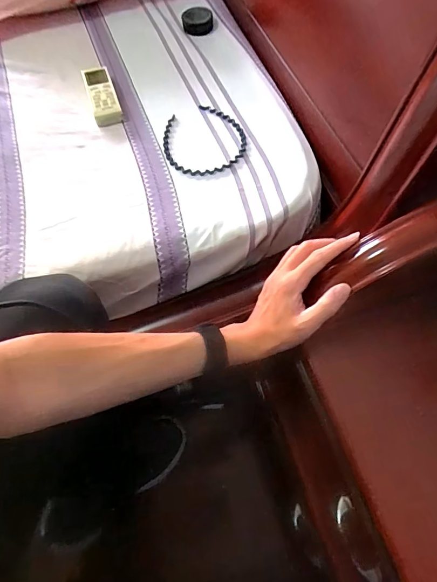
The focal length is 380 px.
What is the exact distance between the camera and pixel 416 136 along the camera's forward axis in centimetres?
38.9

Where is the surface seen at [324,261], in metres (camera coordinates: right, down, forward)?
(0.114, -0.032, 0.408)

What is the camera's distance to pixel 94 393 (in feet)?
1.10

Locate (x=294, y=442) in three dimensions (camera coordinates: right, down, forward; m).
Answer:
(0.129, 0.259, 0.644)

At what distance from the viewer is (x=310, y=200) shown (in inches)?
19.75

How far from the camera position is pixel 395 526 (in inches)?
20.78

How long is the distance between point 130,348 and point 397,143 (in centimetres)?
35.0

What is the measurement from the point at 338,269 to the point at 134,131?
0.37 m

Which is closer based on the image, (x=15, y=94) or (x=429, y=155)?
(x=429, y=155)

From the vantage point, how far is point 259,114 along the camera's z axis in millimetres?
1017

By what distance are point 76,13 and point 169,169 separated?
1.616ft

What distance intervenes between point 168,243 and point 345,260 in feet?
0.71

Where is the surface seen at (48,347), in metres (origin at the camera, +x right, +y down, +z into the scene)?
(-0.144, 0.048, 0.322)

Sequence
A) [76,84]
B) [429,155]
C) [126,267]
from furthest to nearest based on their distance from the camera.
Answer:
[76,84]
[126,267]
[429,155]

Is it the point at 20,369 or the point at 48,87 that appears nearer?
the point at 20,369

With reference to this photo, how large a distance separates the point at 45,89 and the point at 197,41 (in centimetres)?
31.8

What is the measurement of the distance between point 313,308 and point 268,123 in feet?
2.63

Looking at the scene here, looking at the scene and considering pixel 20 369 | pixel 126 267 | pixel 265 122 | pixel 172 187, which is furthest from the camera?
pixel 265 122

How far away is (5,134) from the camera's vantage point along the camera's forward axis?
1.944 ft

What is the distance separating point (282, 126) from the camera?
3.361ft

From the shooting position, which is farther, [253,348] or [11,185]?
[11,185]

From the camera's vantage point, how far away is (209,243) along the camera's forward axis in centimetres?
48.1

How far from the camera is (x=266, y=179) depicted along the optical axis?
56.4cm
